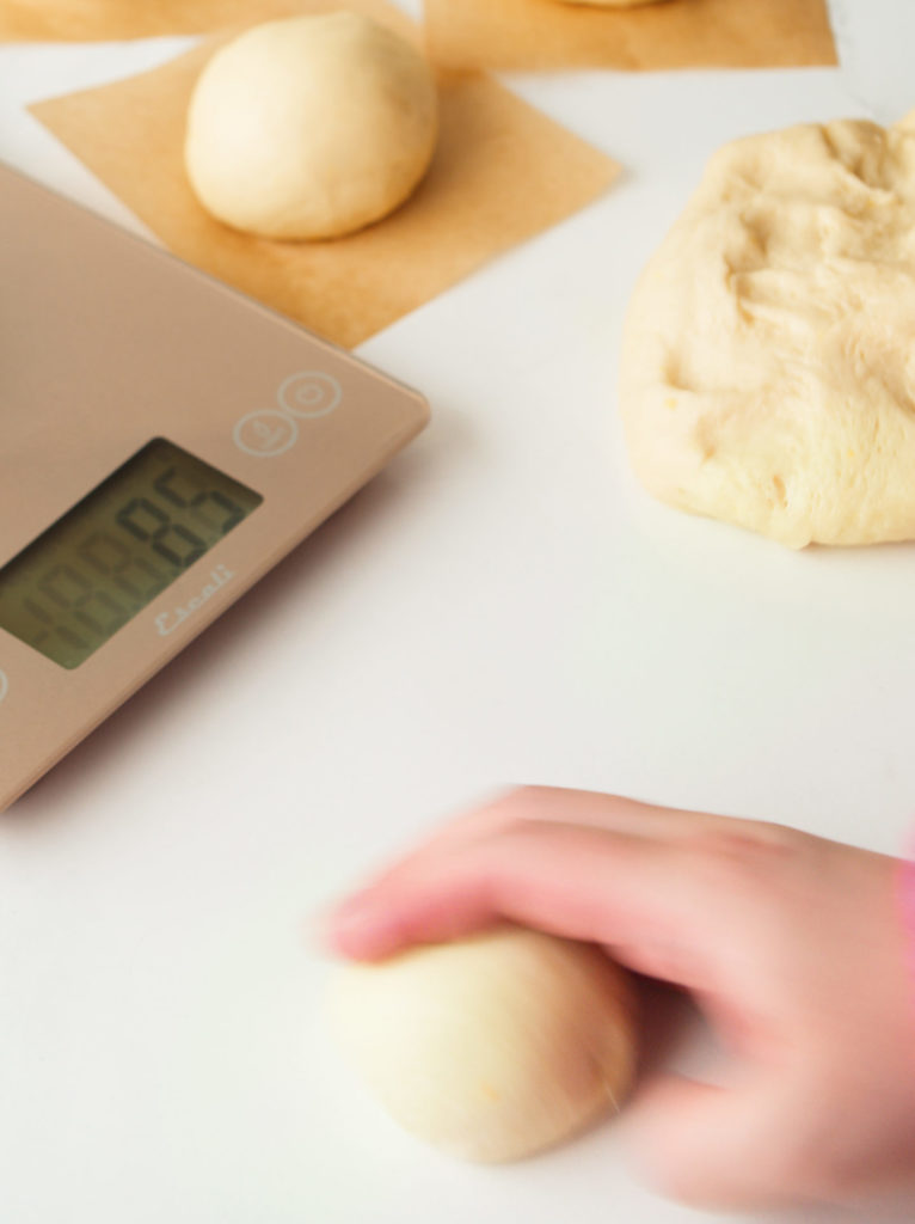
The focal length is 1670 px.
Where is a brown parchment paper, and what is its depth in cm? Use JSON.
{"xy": [368, 264], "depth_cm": 42.9}
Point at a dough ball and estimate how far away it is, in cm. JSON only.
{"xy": [491, 1040], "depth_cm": 26.9}
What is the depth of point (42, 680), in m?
0.321
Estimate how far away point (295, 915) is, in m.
0.308
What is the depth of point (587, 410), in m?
0.395
